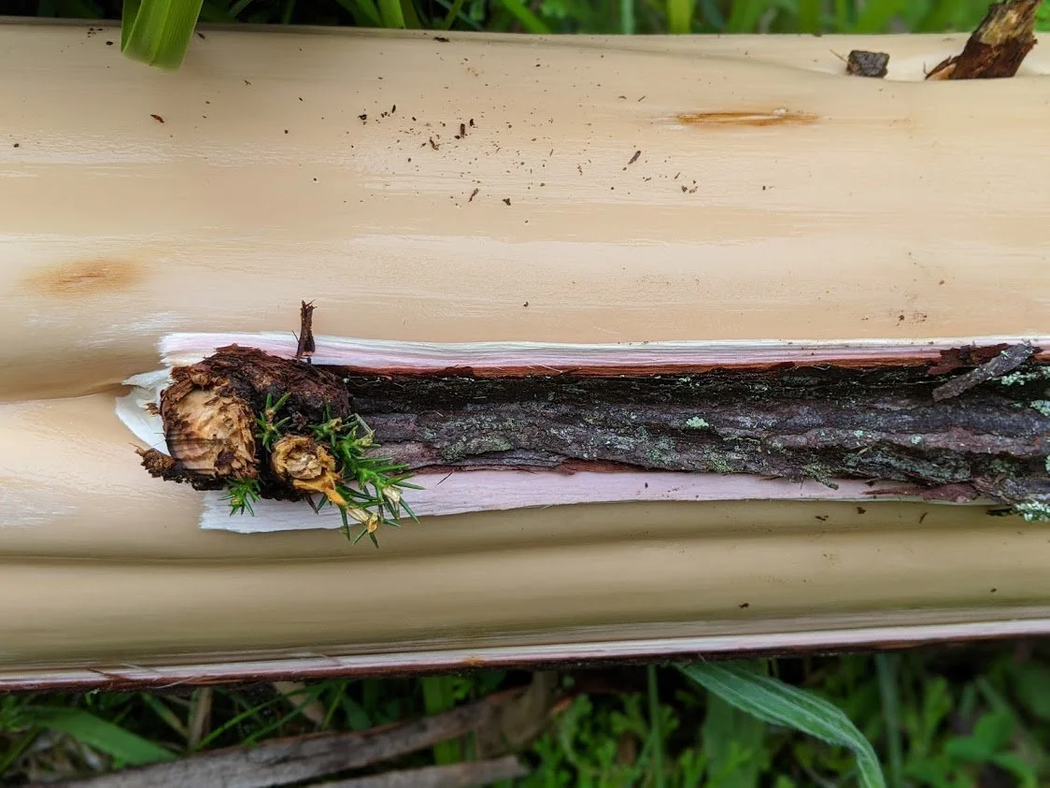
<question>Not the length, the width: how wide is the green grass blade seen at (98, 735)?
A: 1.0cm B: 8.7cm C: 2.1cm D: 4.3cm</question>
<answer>A</answer>
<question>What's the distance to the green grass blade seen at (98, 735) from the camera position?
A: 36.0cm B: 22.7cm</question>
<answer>A</answer>
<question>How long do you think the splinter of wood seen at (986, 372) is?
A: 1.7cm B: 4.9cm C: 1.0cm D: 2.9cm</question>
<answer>D</answer>
